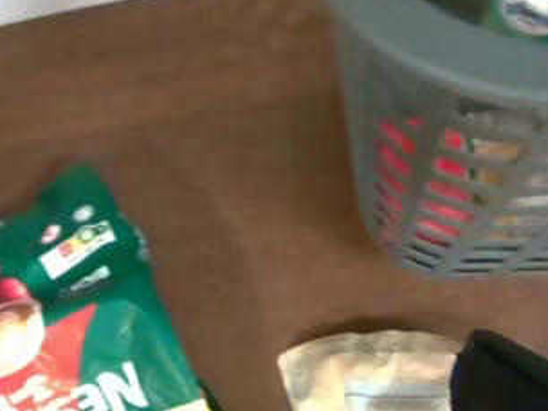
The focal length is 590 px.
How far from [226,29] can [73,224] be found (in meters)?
0.25

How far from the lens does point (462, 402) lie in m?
0.10

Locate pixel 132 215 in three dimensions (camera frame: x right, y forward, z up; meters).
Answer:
(-0.111, 0.447, -0.008)

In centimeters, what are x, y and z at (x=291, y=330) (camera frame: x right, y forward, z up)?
(0.9, 40.6, -8.3)

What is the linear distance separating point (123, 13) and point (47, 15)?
8.1cm

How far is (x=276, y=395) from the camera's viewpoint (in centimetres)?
38.8

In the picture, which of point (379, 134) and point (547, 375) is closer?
point (547, 375)

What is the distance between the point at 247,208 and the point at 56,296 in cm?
16.0

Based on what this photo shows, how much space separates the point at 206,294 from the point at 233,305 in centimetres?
2.1

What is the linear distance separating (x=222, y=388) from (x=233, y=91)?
9.43 inches

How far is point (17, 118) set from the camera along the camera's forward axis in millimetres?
492

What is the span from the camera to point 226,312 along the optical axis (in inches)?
16.21

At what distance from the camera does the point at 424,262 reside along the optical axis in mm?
377

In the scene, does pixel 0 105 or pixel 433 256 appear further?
pixel 0 105

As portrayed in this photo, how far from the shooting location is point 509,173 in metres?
0.23

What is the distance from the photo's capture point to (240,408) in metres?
0.39

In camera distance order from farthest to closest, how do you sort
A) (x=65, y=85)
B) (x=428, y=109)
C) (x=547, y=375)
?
(x=65, y=85) → (x=428, y=109) → (x=547, y=375)

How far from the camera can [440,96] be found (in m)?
0.19

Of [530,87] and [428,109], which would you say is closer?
[530,87]

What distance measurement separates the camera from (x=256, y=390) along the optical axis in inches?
15.34

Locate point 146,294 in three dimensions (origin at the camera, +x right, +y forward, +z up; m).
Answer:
(-0.076, 0.344, -0.053)

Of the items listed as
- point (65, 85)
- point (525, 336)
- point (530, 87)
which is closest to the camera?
point (530, 87)

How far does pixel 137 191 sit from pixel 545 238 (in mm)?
279
